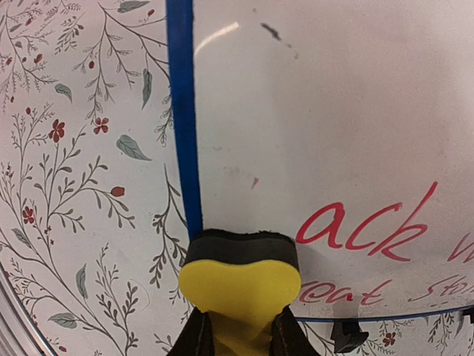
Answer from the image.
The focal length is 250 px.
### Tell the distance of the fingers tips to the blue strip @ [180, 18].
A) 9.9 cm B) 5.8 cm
A

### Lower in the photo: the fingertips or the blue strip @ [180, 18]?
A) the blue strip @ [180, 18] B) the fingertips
B

